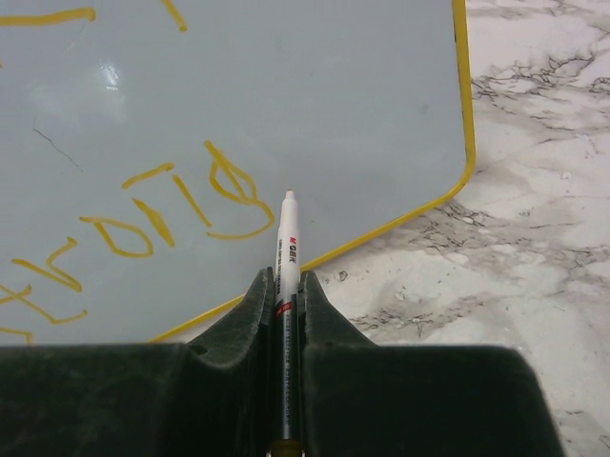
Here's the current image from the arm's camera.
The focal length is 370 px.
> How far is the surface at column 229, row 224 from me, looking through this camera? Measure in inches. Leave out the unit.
8.2
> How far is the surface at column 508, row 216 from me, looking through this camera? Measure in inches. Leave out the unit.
9.9
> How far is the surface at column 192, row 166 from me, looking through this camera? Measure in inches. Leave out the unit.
7.1
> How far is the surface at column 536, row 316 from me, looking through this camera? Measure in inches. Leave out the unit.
8.9
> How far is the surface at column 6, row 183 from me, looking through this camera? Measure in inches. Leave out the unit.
6.4
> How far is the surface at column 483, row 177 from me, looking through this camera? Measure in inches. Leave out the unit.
10.5
